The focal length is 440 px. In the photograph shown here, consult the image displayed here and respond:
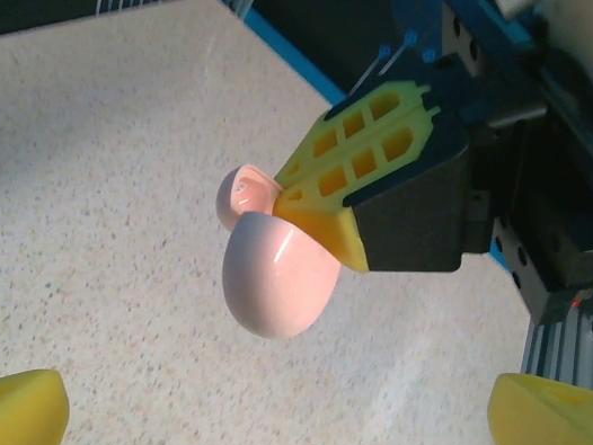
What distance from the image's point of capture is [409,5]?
638mm

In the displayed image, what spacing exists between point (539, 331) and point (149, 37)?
26.65 inches

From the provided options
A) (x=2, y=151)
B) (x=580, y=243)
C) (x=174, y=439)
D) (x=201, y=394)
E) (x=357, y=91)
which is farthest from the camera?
(x=2, y=151)

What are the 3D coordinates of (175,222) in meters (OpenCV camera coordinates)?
(-0.121, 0.000, 0.432)

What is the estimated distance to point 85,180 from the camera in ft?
1.33

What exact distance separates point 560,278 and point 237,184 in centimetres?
9.9

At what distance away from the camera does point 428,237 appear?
14.4 cm

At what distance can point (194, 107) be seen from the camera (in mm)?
537

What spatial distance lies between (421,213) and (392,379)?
0.37 meters

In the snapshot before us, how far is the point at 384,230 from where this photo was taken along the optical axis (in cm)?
14.0

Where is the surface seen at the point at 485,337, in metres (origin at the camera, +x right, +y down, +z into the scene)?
(0.244, 0.149, 0.577)

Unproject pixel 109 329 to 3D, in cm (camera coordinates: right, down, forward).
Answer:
(-15.1, 8.7, 34.4)

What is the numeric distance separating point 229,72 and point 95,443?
1.590 ft

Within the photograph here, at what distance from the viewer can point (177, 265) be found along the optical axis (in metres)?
0.41

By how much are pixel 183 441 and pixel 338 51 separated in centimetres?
61.6

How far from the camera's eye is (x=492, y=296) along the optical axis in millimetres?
635

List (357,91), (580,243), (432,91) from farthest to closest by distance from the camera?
(357,91), (432,91), (580,243)

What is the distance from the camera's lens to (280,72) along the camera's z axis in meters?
0.67

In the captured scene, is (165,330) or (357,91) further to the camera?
(165,330)

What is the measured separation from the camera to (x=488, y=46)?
13.6cm

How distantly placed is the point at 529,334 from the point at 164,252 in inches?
20.51

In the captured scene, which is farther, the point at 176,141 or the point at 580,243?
the point at 176,141
